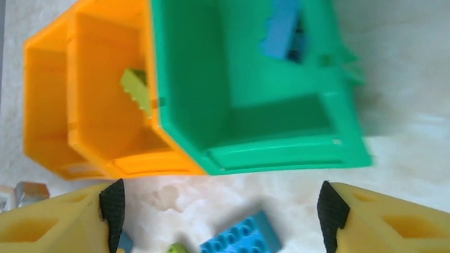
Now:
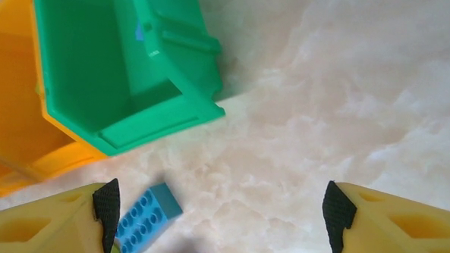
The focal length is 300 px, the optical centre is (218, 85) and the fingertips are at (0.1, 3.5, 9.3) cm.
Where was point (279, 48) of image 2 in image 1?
[445, 93]
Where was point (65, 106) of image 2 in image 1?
[179, 120]
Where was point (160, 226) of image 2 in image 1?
out of view
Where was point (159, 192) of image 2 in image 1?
[259, 222]
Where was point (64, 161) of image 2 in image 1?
[151, 166]
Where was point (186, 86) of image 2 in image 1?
[351, 132]
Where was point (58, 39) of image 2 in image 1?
[175, 43]
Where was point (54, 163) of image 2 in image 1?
[138, 166]
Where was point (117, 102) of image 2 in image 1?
[219, 115]
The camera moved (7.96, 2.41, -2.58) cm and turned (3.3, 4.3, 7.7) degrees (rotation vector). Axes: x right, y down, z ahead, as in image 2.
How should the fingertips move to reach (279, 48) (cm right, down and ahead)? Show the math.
Match in image 1: (445, 93)
Lens distortion: small
Corrected for the turn = (445, 93) rotated by (-3.3, -4.3, -7.7) degrees = (412, 82)
Parallax in x = 412 - 279 = 133 px
Pixels from centre = 412 - 218 = 194 px
Depth = (focal length × move right - pixels from centre × move ahead) / parallax = (300 × 7.96 - 194 × (-2.58)) / 133 = (2388 - (-500.52)) / 133 = 2888.52 / 133 = 21.7 cm
Right of the camera = (x - centre x) × depth / focal length = (279 - 218) × 21.7 / 300 = 4.4 cm
Down from the camera = (y - centre y) × depth / focal length = (48 - 85) × 21.7 / 300 = -2.7 cm
Offset = (right, down, depth) - fingertips = (4.4, -2.7, 21.7) - (0.1, 3.5, 9.3) = (4.3, -6.2, 12.4) cm
Between the fingers? no
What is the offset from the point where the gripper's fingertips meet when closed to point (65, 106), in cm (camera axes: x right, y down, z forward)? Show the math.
Match in image 1: (179, 120)
Lens distortion: small
Corrected for the turn = (179, 120) rotated by (-3.3, -4.3, -7.7) degrees = (162, 145)
Parallax in x = 162 - 65 = 97 px
Pixels from centre = 162 - 218 = -56 px
Depth = (focal length × move right - pixels from centre × move ahead) / parallax = (300 × 7.96 - (-56) × (-2.58)) / 97 = (2388 - 144.48) / 97 = 2243.52 / 97 = 23.1 cm
Right of the camera ≈ -11.9 cm
Down from the camera ≈ 1.7 cm
Offset = (right, down, depth) - fingertips = (-11.9, 1.7, 23.1) - (0.1, 3.5, 9.3) = (-12.0, -1.8, 13.8) cm
Between the fingers? no
